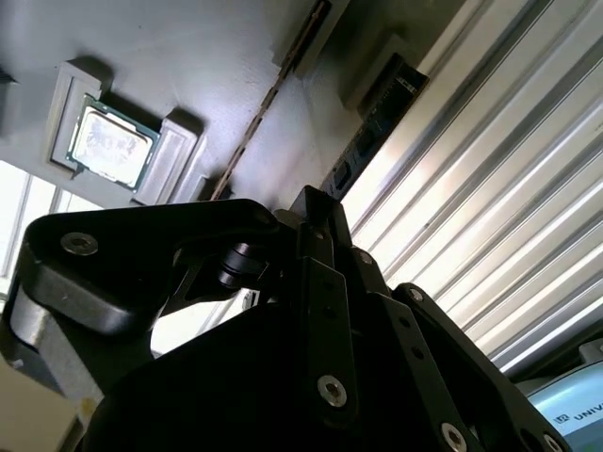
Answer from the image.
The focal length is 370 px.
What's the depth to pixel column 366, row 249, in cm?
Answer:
Its depth is about 23.3 cm.
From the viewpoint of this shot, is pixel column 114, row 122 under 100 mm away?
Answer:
No
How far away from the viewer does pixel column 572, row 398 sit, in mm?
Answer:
Pixel column 572, row 398 sits about 251 mm away.
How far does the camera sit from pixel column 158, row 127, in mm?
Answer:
It's roughly 186 mm from the lens.
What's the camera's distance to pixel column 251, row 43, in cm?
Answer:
16.6 cm or so.
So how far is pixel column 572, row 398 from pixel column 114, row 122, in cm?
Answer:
That's roughly 32.8 cm.
